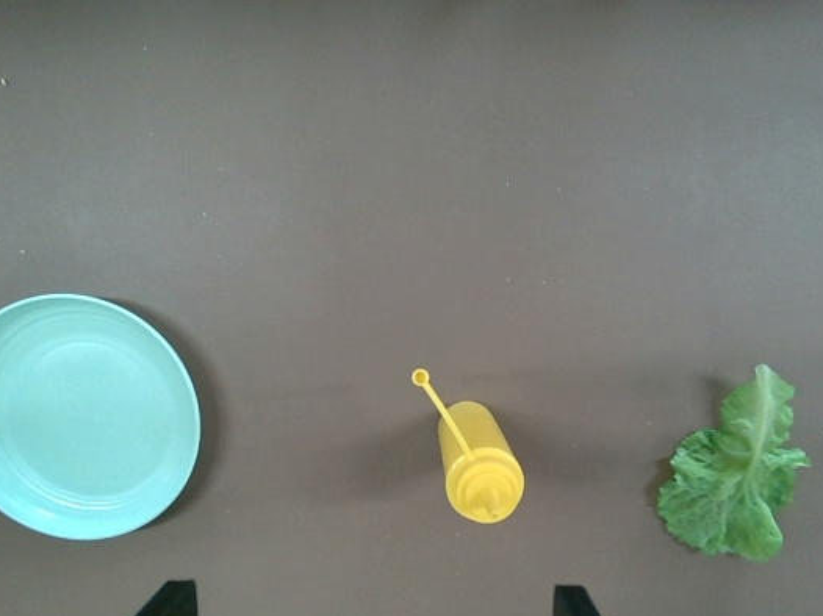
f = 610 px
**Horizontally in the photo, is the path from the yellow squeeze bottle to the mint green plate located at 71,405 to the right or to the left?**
Left.

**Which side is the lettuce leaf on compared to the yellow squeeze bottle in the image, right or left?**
Right.

